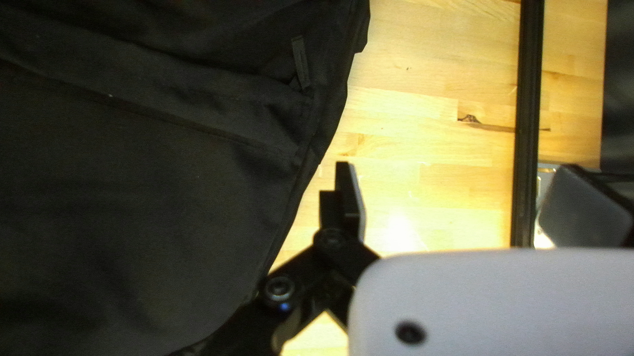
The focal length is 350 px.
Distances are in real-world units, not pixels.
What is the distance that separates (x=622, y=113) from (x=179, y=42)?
60.0 cm

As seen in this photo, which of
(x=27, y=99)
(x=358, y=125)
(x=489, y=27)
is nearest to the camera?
(x=27, y=99)

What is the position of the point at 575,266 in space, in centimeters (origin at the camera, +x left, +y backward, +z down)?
(-5.7, -7.5, 2.0)

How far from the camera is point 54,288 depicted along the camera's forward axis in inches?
9.73

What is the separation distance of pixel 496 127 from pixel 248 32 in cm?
35.9

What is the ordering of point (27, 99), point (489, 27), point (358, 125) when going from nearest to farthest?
point (27, 99)
point (358, 125)
point (489, 27)

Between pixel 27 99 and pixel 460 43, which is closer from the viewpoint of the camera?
pixel 27 99

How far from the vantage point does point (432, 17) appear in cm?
43.9

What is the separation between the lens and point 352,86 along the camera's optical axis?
0.41 meters

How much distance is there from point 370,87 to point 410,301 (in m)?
0.38

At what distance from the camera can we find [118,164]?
25.3cm

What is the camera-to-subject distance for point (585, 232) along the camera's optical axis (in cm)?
12.7

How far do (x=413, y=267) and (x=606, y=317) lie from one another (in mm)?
35

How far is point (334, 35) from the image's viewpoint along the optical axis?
28.7 centimetres

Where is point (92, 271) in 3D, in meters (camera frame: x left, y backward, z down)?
(0.161, -0.254, 0.072)

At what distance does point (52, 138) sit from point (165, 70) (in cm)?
9.1

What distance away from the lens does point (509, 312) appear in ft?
0.22

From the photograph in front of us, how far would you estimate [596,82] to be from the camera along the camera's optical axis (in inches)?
20.06

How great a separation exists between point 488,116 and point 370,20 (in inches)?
7.96

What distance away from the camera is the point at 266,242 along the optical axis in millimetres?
284

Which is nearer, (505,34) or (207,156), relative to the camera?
(207,156)

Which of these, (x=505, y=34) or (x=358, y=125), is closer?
(x=358, y=125)

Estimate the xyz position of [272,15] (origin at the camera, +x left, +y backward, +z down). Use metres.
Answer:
(0.030, -0.270, -0.123)
